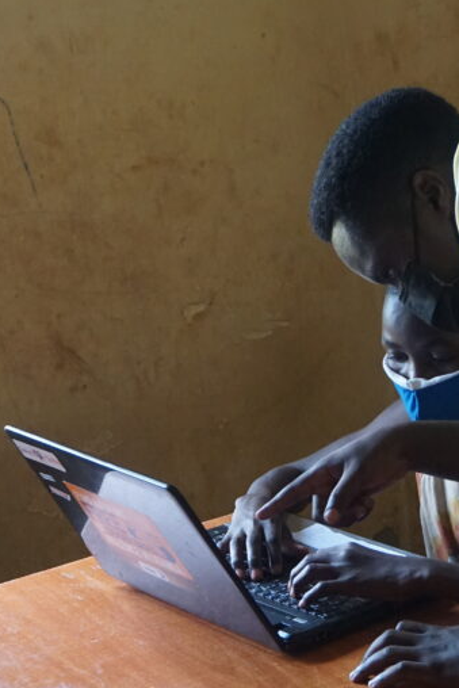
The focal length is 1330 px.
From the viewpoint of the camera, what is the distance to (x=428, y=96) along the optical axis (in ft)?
5.23

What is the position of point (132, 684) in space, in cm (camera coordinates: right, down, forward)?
(-11, 37, 146)

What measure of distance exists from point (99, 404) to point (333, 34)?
3.39 feet

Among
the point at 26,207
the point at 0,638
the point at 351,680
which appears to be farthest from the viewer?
the point at 26,207

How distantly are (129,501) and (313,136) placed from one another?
5.86 feet

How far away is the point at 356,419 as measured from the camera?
3269 millimetres

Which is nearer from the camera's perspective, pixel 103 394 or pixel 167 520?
pixel 167 520

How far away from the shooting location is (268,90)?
308 cm

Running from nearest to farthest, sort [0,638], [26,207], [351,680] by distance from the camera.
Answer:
1. [351,680]
2. [0,638]
3. [26,207]

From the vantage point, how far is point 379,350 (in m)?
3.28

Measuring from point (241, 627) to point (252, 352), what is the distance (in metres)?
1.62

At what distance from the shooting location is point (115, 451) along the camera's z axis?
2966mm

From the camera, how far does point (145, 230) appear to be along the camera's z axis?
9.70ft

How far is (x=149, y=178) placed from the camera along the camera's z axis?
2.95 meters

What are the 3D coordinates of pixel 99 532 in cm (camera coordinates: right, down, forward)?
(-17, 24, 172)

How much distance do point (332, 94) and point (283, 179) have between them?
24cm

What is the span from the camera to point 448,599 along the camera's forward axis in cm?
155

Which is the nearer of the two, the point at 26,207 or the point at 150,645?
the point at 150,645

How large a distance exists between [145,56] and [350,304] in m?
0.78

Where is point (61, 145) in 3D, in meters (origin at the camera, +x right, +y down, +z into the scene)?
(-0.35, -0.42, 2.84)

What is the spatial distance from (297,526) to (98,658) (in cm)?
41

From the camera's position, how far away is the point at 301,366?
319 centimetres
